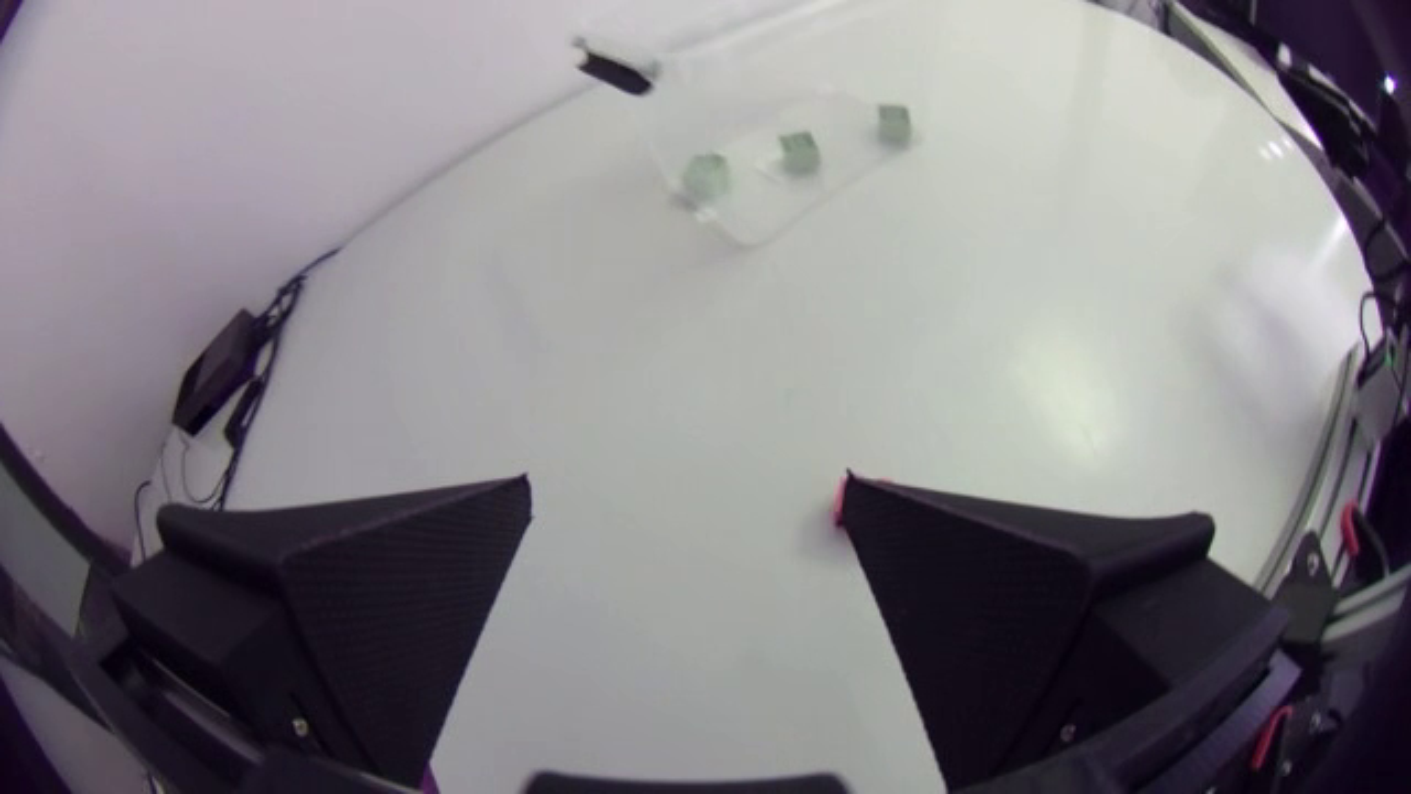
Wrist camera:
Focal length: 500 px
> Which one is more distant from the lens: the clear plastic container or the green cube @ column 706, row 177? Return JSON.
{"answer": "green cube"}
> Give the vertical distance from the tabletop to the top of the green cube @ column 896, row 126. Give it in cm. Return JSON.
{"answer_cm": 4.2}
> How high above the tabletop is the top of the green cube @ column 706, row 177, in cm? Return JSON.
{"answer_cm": 6.2}
